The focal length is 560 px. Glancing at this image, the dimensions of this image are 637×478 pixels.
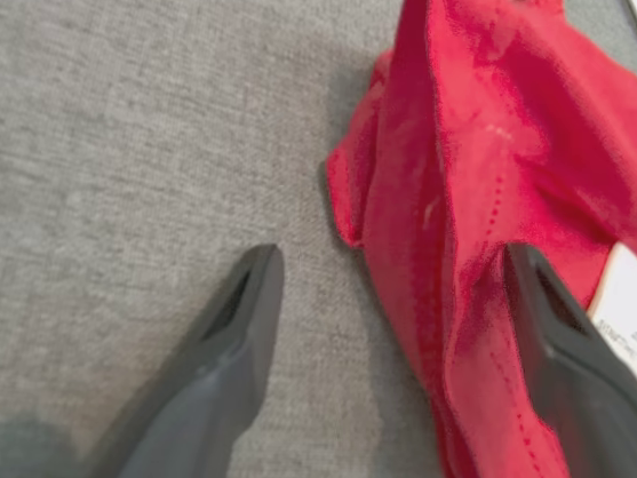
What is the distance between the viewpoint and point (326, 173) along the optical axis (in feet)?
0.384

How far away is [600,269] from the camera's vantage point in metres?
0.108

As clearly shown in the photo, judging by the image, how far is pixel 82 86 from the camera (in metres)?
0.099

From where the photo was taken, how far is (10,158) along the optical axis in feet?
0.302

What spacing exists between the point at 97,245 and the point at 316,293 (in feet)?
0.126

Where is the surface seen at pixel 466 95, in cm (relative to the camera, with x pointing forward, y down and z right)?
(9.5, -2.5, 2.6)

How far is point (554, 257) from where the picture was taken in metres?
0.107

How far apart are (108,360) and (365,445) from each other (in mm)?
48

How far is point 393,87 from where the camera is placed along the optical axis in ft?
0.328

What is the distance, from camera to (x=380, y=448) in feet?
0.362

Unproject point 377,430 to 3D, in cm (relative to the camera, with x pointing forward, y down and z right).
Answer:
(11.1, 3.6, 1.1)

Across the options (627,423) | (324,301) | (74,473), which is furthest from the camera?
(324,301)

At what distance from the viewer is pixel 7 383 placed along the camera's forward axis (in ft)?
0.283

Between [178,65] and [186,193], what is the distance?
0.025 meters

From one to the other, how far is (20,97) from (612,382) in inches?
3.83

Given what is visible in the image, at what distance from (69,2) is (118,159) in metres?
0.030

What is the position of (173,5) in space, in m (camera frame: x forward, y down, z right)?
(0.110, -0.046, -0.028)

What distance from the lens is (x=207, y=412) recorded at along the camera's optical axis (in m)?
0.076

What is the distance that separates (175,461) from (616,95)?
0.101 m

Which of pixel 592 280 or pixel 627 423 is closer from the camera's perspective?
pixel 627 423

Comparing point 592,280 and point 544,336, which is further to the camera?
point 592,280

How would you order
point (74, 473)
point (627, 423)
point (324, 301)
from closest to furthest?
point (627, 423) → point (74, 473) → point (324, 301)
